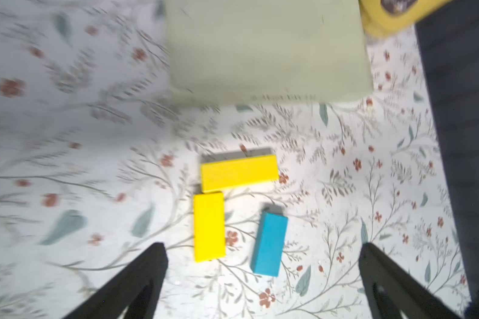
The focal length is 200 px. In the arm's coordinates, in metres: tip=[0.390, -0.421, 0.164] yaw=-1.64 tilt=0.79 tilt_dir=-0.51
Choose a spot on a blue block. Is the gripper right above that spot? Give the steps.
Blue block: pixel (265, 265)
Where the gripper would land: (212, 217)
Gap right in the image ≈ 0.060 m
Gap up in the image ≈ -0.049 m
Image right, in the arm's axes = (cos(yaw), sin(yaw)) = (cos(-1.64), sin(-1.64)) = (-0.069, -0.998)
Image up, in the arm's axes = (-sin(yaw), cos(yaw)) = (0.998, -0.069)
Move = gap right × image right + gap up × image up = 0.060 × (-0.069, -0.998) + (-0.049) × (0.998, -0.069) = (-0.053, -0.056) m
New position = tip + move = (0.390, -0.421) + (-0.053, -0.056) = (0.337, -0.477) m
Distance to move = √((-0.053)² + (-0.056)²) = 0.077 m
Lined up (within 0.02 m)? 0.077 ≥ 0.02, so no
